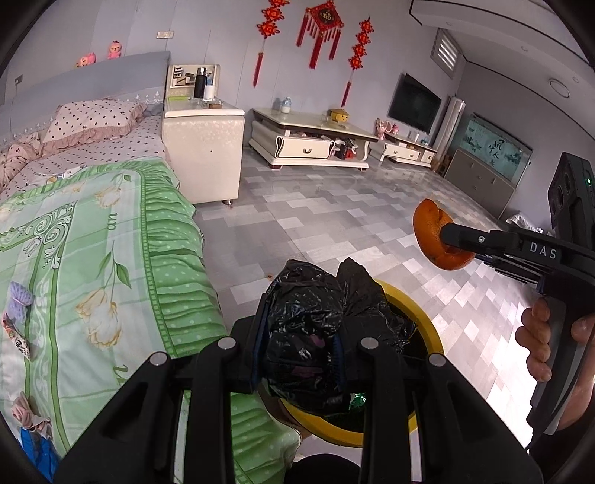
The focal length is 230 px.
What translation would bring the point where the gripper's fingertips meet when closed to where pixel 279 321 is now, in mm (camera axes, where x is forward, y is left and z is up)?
(-44, 7, 3)

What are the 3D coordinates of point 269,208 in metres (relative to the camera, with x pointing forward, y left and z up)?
(1.487, 0.190, 0.220)

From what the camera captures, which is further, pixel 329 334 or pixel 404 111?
pixel 404 111

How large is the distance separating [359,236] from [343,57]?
2.30 m

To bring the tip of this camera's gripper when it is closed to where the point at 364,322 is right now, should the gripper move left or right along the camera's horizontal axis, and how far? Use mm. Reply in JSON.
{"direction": "right", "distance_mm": 30}

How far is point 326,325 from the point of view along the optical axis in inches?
3.48

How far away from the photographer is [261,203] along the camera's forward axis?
1.51 m

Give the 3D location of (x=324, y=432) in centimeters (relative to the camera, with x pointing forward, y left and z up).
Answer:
(18.2, -2.8, -20.5)

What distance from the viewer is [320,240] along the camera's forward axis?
4.413 ft

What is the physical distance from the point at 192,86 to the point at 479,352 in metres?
2.78

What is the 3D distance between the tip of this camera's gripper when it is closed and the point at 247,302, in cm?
83.5

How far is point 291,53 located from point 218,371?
8.858 feet

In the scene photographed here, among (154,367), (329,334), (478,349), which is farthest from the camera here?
(478,349)

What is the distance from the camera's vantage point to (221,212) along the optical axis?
4.387ft

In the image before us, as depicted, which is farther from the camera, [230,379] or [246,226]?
[246,226]

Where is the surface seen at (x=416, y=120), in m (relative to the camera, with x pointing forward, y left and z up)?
(3.390, -2.182, 2.243)

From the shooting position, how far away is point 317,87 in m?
2.25

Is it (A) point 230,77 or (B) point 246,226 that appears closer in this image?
(B) point 246,226

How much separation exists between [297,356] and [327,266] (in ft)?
3.69

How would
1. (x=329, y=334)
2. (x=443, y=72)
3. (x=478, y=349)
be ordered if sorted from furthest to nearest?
(x=443, y=72) > (x=478, y=349) > (x=329, y=334)

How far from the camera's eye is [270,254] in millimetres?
1158

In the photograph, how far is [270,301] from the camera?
10.0 cm

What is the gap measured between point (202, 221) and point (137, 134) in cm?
66.8

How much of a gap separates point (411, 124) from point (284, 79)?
8.562 feet

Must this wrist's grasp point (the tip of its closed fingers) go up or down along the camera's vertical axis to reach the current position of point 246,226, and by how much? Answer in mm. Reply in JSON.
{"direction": "up", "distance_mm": 120}

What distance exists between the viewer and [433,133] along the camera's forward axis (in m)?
3.79

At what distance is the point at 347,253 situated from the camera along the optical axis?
1.31m
